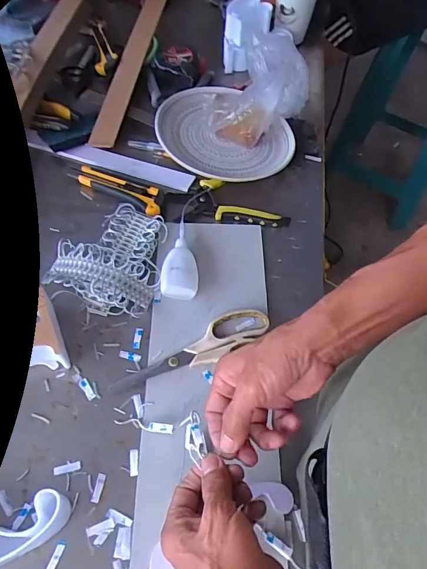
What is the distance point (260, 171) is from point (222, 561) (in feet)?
1.59

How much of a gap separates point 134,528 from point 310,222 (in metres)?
0.43

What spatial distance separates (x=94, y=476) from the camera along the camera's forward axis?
413 mm

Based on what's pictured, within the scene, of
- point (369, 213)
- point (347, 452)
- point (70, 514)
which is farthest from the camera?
point (369, 213)

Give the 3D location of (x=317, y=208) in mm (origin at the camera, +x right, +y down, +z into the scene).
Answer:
(151, -110, 619)

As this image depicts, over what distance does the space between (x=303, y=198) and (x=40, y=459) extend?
1.539 ft

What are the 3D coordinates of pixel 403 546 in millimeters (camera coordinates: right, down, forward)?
(92, 127, 206)

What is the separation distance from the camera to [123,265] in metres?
0.52

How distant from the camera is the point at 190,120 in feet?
2.16

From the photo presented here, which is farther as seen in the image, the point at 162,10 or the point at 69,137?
the point at 162,10

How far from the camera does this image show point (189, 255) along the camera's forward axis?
20.75 inches

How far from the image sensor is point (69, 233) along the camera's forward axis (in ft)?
1.86

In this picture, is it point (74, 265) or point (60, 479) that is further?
point (74, 265)

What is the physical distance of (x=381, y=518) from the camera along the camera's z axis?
0.22 metres

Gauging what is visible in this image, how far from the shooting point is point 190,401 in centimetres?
44.4

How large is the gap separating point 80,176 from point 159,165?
0.371 feet

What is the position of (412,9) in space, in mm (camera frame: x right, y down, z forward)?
(501, -691, 1073)

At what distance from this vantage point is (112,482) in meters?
0.41

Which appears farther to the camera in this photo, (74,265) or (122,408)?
(74,265)

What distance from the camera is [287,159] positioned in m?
0.61

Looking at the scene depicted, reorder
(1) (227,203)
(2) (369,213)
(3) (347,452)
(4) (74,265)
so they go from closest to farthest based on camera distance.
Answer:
(3) (347,452) → (4) (74,265) → (1) (227,203) → (2) (369,213)

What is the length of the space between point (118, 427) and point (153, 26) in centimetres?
71.3

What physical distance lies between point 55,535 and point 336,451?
280mm
